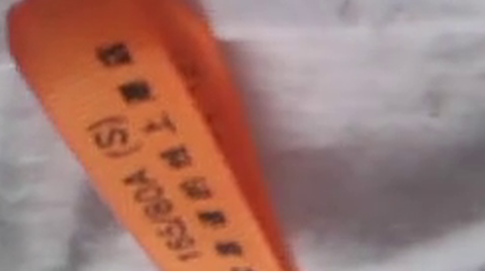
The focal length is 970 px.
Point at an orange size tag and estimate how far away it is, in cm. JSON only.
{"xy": [167, 135], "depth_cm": 9.7}
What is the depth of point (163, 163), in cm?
9.9
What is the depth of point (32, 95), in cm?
10.5
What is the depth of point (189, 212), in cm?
10.4
